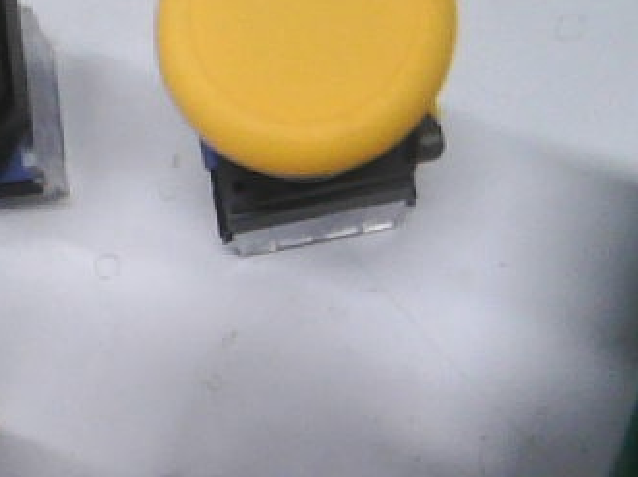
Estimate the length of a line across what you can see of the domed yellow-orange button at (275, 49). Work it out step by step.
Real size ≈ 3.7 cm
Edges: (159, 49), (453, 49)
Apparent size = 453 − 159 = 294 px
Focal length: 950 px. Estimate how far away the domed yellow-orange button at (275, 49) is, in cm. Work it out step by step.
Depth = focal length × real size / apparent size = 950 × 3.7 / 294 = 12.0 cm
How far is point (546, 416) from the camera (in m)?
0.185
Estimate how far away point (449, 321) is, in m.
0.189
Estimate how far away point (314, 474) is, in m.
0.188
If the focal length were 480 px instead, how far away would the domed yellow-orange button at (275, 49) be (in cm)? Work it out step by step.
Depth = focal length × real size / apparent size = 480 × 3.7 / 294 = 6.0 cm
